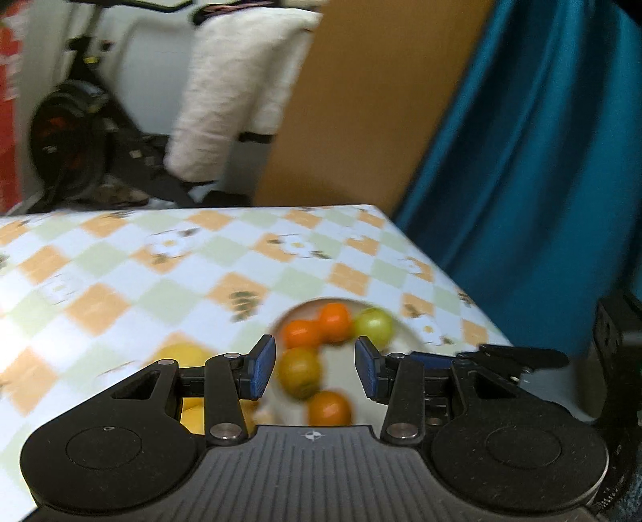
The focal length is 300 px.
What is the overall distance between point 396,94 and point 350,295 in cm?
41.9

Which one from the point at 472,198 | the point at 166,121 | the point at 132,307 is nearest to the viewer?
the point at 132,307

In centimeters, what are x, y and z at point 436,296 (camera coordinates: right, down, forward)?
(19.1, 3.9, 44.3)

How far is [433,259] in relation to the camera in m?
0.661

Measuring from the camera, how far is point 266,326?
298 millimetres

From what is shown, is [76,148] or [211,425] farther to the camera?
[76,148]

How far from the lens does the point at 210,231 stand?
1.263 feet

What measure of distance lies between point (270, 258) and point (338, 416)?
0.232 metres

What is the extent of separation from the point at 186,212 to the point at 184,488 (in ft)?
1.370

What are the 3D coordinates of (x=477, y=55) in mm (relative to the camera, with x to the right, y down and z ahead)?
(337, -446, 431)

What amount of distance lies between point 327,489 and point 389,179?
0.657m

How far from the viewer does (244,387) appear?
101mm

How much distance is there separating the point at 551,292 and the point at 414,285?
0.907 feet

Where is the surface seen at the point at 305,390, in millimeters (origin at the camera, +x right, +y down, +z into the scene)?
(-7, 95, 227)

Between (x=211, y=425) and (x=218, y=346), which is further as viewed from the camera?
(x=218, y=346)

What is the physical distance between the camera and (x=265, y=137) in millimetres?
742

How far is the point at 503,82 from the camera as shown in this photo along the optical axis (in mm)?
433

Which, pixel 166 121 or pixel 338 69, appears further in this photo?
pixel 166 121

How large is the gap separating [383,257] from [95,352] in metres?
0.415

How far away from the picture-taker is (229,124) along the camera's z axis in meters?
0.652

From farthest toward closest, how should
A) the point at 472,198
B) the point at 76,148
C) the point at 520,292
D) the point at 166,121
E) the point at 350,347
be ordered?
the point at 166,121 → the point at 76,148 → the point at 472,198 → the point at 520,292 → the point at 350,347

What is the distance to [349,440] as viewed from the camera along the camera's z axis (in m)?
0.056

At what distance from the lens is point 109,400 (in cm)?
6.2
